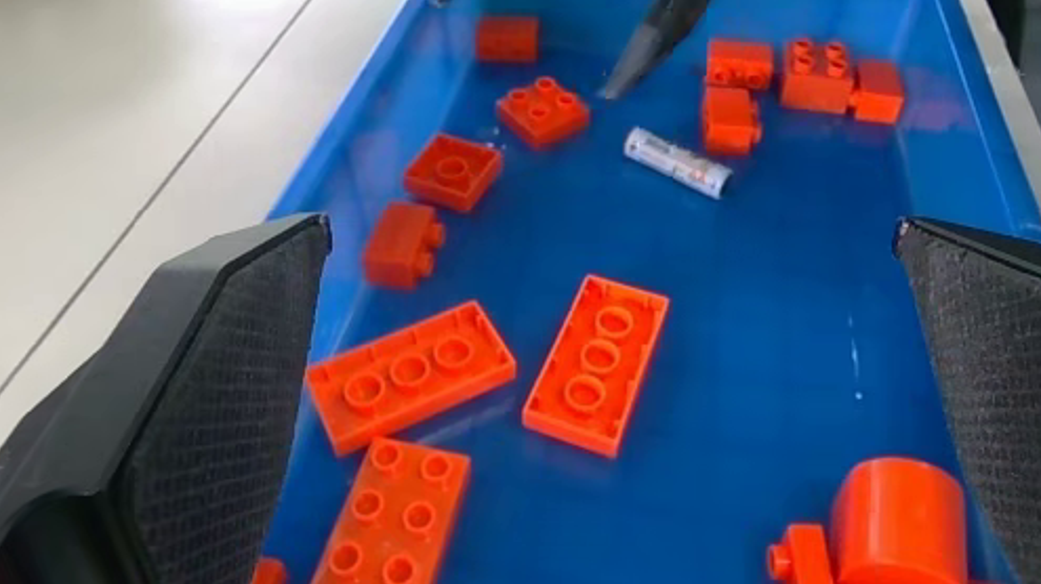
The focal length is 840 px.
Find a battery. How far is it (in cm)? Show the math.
Location: (657, 154)
Edge pixels: (625, 140), (725, 185)
Apparent size = √((725 - 625)² + (185 - 140)²) = 110 px
Real size ≈ 4.5 cm
Depth = focal length · real size / apparent size = 840 · 4.5 / 110 = 34.4 cm
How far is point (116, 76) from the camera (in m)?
0.40
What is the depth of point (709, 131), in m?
0.34
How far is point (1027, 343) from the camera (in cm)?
7.7
